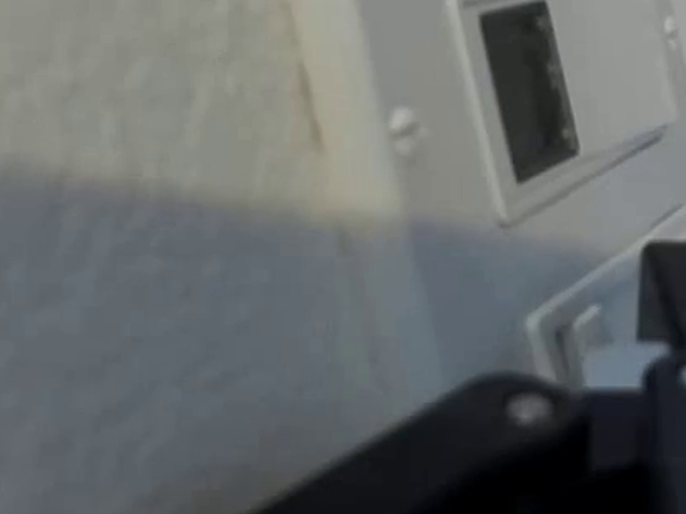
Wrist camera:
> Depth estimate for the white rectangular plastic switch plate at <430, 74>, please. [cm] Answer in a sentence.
The range from the camera to the white rectangular plastic switch plate at <430, 74> is 15cm.
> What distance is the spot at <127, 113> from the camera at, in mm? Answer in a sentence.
The spot at <127, 113> appears at a camera distance of 120mm.
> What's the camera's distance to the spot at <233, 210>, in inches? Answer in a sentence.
The spot at <233, 210> lies at roughly 5in from the camera.
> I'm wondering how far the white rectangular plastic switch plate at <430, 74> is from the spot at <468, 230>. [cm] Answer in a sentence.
The distance separating the spot at <468, 230> and the white rectangular plastic switch plate at <430, 74> is roughly 2cm.
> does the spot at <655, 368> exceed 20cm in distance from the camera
no
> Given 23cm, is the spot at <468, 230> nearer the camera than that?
yes
